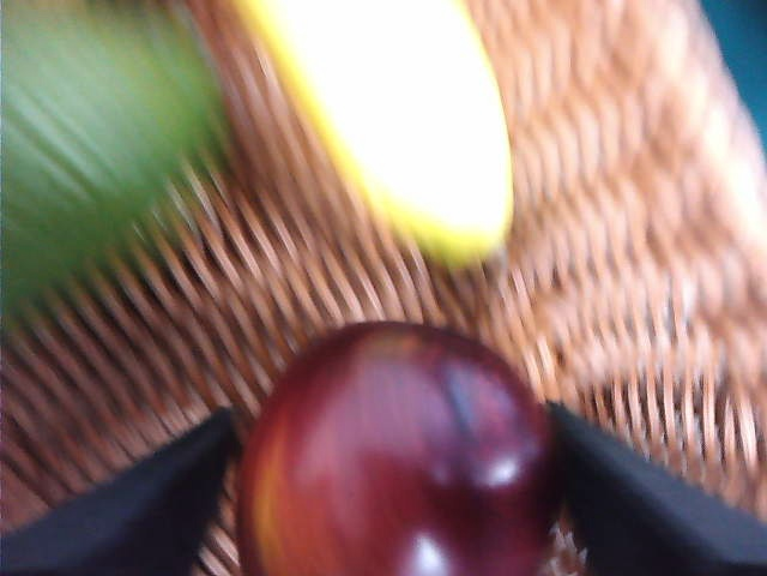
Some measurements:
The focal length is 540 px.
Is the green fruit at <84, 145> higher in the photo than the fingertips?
Yes
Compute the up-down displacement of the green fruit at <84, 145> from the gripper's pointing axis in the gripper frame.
2.4 inches up
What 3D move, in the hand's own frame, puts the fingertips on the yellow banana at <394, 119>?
0.0 inches to the left, 2.6 inches up, 0.1 inches forward
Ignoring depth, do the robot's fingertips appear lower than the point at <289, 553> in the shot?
No
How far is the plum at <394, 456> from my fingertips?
1.4 inches
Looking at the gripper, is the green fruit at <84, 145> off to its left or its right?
Left
